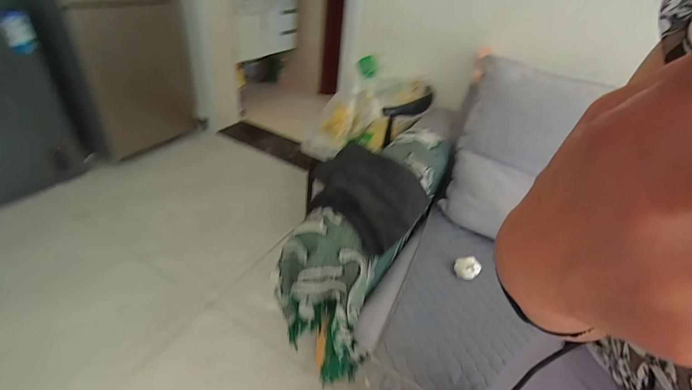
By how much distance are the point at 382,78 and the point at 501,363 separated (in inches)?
45.08

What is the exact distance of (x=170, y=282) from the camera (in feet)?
4.56

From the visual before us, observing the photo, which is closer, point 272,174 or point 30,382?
point 30,382

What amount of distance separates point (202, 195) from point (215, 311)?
0.91 metres

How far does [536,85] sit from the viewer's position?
0.93m

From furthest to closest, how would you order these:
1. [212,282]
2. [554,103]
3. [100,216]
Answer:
1. [100,216]
2. [212,282]
3. [554,103]

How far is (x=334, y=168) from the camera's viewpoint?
79.8 cm

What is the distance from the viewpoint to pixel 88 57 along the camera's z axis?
1668mm

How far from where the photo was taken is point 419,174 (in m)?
0.96

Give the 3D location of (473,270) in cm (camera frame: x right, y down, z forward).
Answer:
(34.6, 20.3, 89.1)

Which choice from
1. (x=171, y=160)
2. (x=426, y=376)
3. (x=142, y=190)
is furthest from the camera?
(x=171, y=160)

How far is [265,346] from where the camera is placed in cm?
110.2

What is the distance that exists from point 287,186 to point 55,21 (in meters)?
1.32

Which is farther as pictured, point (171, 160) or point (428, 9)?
point (171, 160)

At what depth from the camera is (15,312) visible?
1.21 metres

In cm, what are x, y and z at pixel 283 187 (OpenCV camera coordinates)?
(-38.4, -4.3, 201.3)

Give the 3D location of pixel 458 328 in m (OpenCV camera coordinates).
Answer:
(0.269, 0.316, 0.781)

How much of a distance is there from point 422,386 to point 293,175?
5.074 ft

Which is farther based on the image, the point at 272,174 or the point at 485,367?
the point at 272,174

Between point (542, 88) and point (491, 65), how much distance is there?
0.16 metres

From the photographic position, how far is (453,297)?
33.80 inches

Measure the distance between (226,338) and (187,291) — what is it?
40.9cm

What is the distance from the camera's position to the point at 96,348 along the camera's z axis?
1.19 metres
